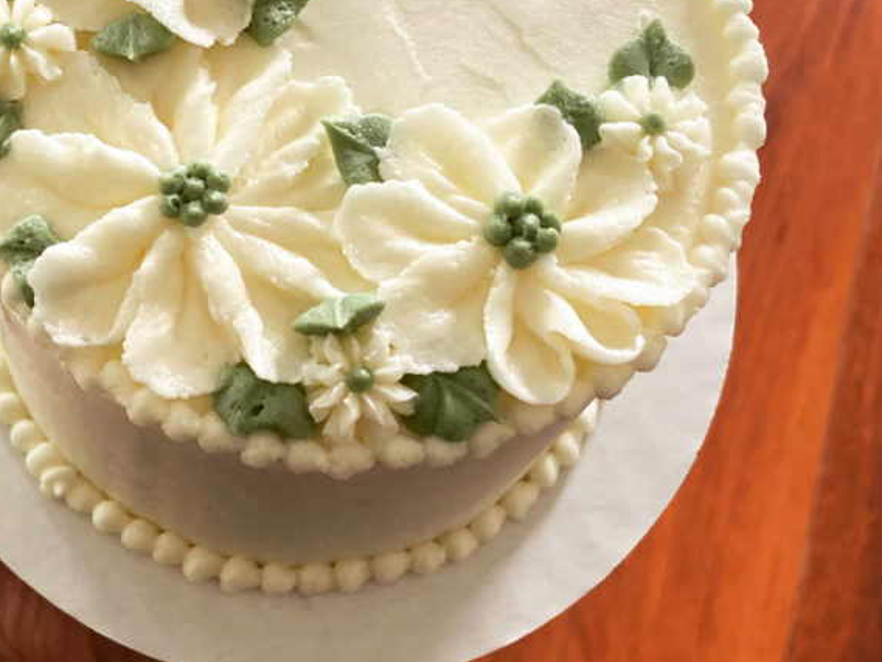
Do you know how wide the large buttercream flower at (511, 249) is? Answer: 6.5 cm
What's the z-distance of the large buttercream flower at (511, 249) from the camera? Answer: 43.7 cm
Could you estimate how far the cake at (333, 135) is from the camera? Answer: 44.6 cm
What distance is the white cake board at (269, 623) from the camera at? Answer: 49.5 cm
